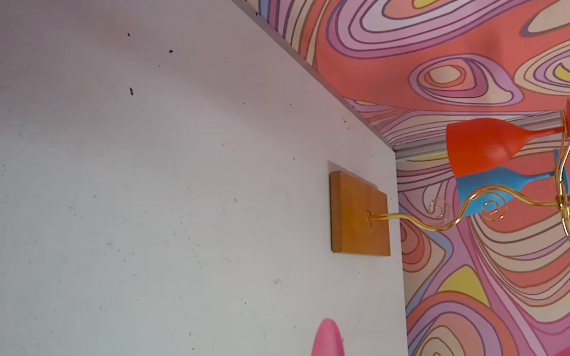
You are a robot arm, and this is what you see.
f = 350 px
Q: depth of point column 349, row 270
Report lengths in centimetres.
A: 57.1 centimetres
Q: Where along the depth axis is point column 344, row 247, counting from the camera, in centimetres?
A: 53.1 centimetres
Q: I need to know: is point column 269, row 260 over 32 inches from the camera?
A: No
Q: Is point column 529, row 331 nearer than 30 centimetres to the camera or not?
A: No
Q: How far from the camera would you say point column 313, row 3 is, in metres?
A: 0.486 metres
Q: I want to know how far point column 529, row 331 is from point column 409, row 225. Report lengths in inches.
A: 13.3 inches
